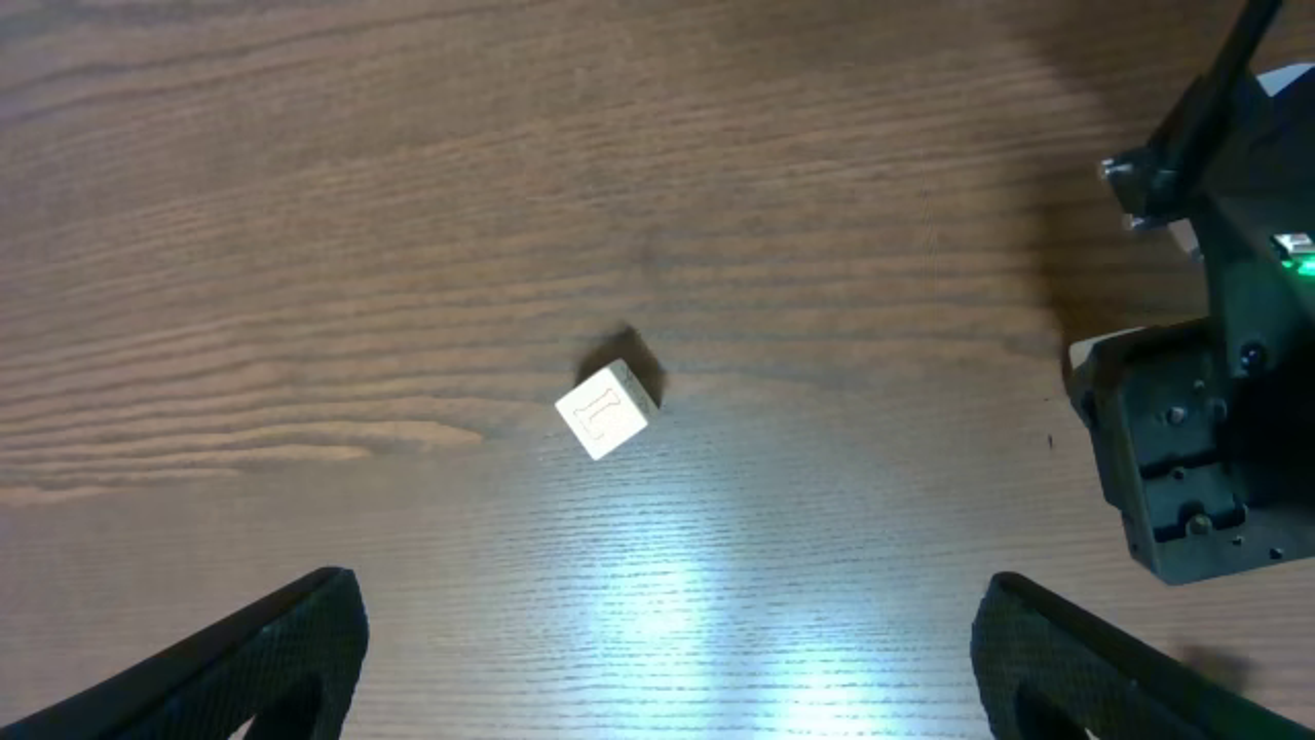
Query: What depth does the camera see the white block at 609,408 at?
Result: approx. 28.1cm
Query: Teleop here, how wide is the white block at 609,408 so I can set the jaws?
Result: approx. 3.4cm
